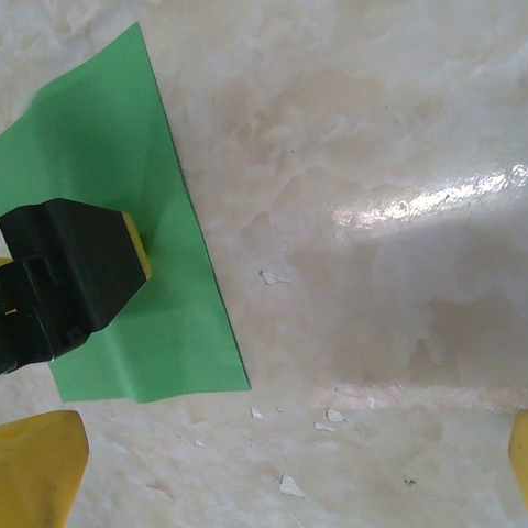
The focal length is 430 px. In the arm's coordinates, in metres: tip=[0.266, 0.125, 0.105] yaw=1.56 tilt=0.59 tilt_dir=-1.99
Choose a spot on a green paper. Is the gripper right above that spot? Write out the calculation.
Green paper: pixel (91, 142)
Going straight down, the gripper lands at: (422, 309)
Error right in the picture ≈ -0.194 m
Error up in the picture ≈ 0.071 m
Picture right, in the arm's axes = (cos(yaw), sin(yaw)) = (cos(1.56), sin(1.56)) = (0.011, 1.000)
Picture up, in the arm's axes = (-sin(yaw), cos(yaw)) = (-1.000, 0.011)
Move = error right * picture right + error up * picture up = -0.194 * (0.011, 1.000) + 0.071 * (-1.000, 0.011) = (-0.073, -0.193) m
Goal = tip + move = (0.266, 0.125) + (-0.073, -0.193) = (0.193, -0.068) m
Distance to move = sqrt((-0.073)^2 + (-0.193)^2) = 0.206 m
Lined up (within 0.02 m)? 0.206 >= 0.02, so no
